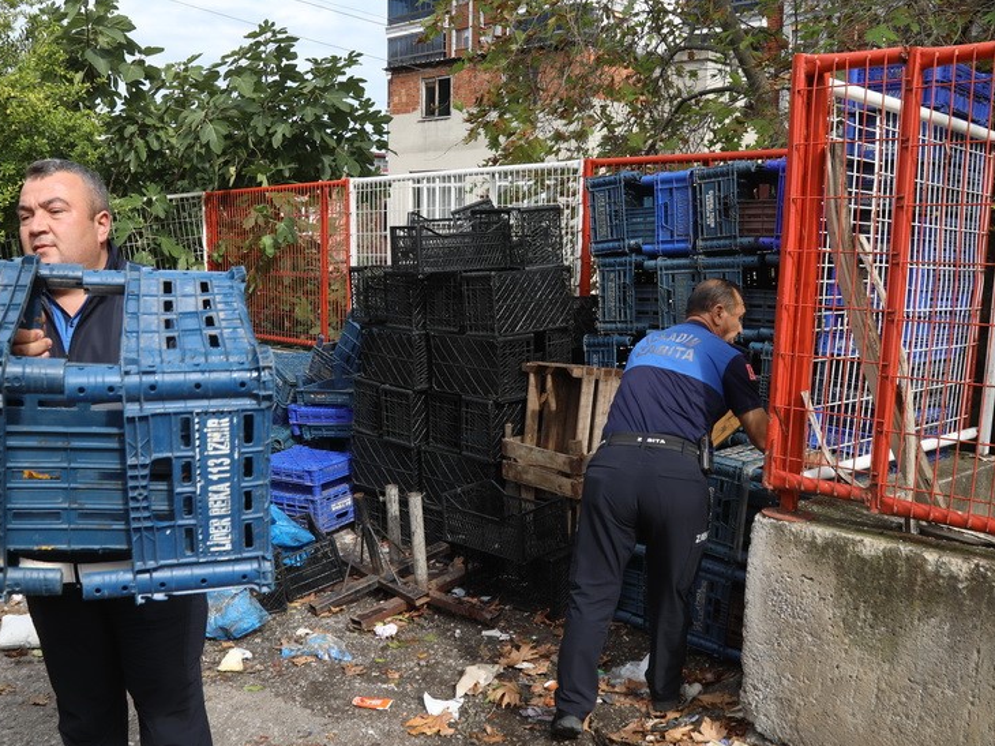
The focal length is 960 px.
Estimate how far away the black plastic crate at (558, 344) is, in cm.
628.1
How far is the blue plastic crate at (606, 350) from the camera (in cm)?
600.0
